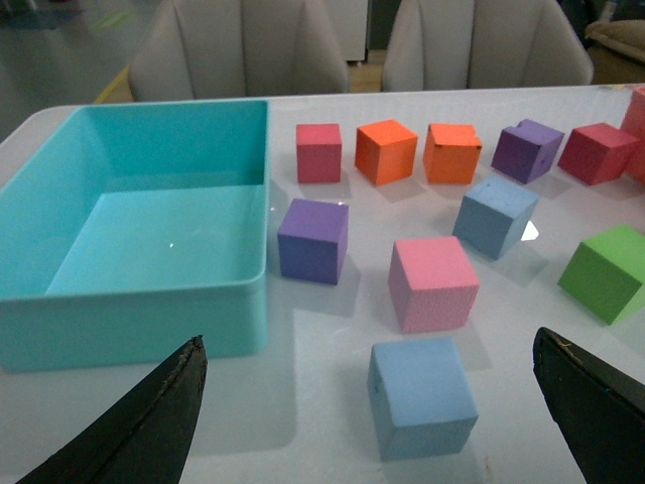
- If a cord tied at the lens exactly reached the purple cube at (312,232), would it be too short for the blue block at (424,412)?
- No
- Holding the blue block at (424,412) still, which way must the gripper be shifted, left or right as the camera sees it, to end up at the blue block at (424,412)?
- Right
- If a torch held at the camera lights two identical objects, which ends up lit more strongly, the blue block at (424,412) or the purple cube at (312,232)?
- The blue block
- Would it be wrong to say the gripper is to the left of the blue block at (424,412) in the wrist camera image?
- No
